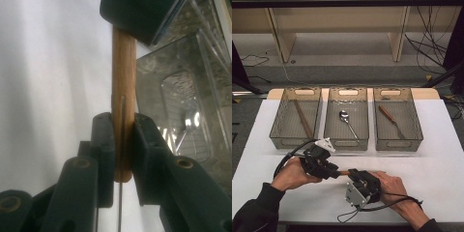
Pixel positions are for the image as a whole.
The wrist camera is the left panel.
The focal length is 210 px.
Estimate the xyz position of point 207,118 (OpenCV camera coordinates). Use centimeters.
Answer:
(7.5, 0.2, 17.9)

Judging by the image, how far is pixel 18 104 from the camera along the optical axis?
0.112 meters

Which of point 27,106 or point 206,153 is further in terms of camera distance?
point 206,153

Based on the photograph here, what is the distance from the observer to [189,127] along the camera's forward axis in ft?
0.615

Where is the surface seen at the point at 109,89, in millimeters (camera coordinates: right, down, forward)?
(-6, -24, 191)

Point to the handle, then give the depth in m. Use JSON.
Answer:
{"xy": [125, 72], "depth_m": 0.080}

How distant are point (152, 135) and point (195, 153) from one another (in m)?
0.118

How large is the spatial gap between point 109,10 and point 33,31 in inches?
3.60

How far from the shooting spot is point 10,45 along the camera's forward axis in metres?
0.116

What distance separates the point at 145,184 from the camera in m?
0.075

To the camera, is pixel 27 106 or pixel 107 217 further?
pixel 107 217

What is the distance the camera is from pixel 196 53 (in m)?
0.188

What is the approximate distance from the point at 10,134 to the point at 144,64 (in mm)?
156

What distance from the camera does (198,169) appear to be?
67 millimetres

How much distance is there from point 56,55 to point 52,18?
30 mm

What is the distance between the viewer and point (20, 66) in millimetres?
119

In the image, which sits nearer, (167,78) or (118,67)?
(118,67)

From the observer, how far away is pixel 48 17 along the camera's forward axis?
0.148 m
